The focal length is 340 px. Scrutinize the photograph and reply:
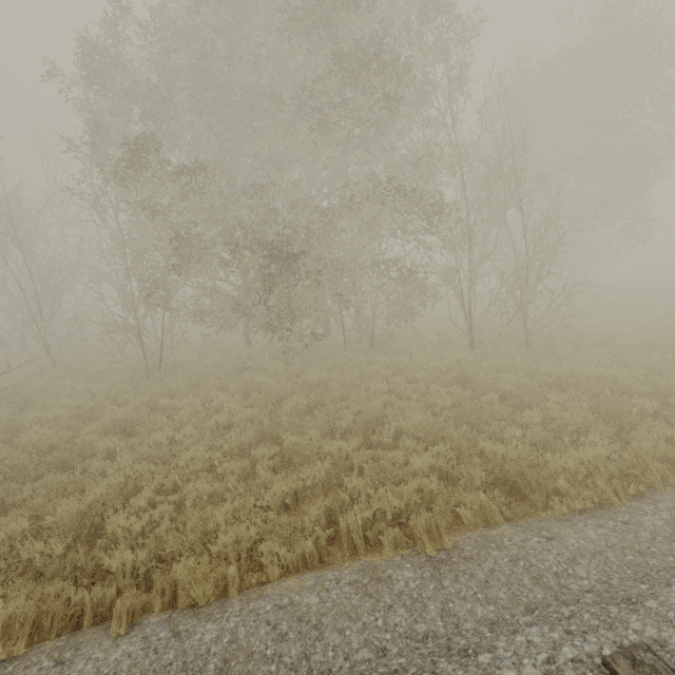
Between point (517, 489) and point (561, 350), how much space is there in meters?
7.75

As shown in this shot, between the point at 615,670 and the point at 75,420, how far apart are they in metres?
11.3

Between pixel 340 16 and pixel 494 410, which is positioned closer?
pixel 494 410

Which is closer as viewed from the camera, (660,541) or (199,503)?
(660,541)

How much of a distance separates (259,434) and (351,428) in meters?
2.01

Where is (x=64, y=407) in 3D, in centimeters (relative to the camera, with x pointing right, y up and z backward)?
(-817, -210, -1012)

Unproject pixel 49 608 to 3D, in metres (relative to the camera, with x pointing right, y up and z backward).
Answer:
(-3.10, -2.91, -3.62)

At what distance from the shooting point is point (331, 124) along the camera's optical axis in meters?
10.8

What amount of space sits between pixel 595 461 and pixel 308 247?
10077 millimetres

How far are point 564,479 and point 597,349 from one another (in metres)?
8.02

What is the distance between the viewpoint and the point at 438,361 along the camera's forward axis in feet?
36.8

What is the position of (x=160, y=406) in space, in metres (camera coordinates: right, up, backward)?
(-5.16, -2.02, -9.87)

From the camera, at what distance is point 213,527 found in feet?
15.1

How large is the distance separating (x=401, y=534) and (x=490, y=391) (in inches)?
216

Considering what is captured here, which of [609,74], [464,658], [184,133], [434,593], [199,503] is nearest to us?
[464,658]

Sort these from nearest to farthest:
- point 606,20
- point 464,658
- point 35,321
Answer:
1. point 464,658
2. point 35,321
3. point 606,20

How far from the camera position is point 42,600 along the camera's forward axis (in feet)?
12.0

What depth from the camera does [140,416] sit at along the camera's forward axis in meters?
9.17

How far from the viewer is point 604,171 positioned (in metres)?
16.7

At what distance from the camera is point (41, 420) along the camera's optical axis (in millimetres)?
9664

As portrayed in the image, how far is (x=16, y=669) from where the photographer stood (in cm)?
305

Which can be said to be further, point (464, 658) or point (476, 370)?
point (476, 370)

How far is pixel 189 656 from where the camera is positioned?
296 centimetres
